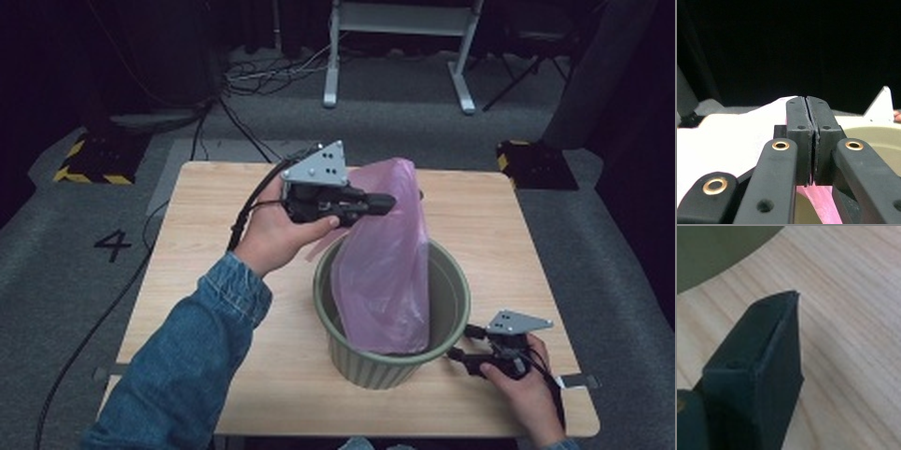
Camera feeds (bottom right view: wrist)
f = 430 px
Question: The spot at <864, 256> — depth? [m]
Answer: 0.126 meters

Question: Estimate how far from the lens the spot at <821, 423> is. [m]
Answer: 0.108 meters

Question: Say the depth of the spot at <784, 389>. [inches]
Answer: 3.3 inches

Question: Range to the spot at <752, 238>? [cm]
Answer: 13.4 centimeters

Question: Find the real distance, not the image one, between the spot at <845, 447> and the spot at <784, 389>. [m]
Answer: 0.030 meters

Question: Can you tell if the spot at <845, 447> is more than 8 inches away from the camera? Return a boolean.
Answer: False

